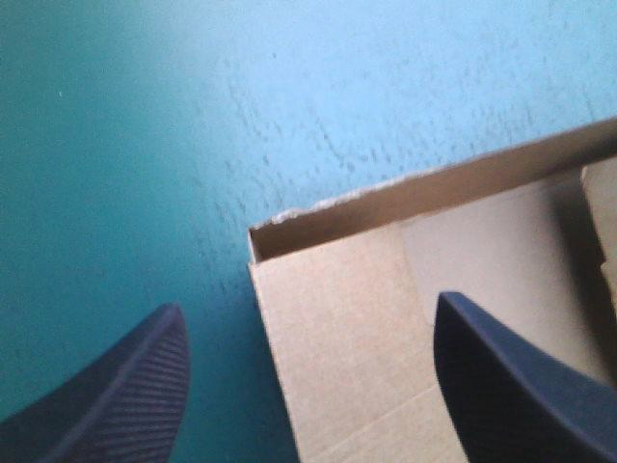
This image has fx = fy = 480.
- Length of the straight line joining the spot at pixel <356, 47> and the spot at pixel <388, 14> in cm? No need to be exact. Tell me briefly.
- I get 3 cm.
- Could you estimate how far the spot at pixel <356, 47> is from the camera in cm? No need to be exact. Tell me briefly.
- It's about 33 cm away.
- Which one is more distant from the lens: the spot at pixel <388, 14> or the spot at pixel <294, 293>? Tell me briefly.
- The spot at pixel <388, 14> is deeper.
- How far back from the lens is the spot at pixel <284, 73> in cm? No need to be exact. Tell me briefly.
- Roughly 33 cm.
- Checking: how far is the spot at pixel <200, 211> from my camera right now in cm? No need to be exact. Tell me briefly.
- 32 cm, roughly.
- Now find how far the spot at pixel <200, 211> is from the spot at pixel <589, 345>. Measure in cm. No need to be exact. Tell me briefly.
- 28 cm
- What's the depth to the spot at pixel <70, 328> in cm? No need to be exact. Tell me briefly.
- I'd estimate 31 cm.
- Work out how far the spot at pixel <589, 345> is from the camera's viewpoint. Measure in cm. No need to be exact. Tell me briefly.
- It's about 33 cm away.
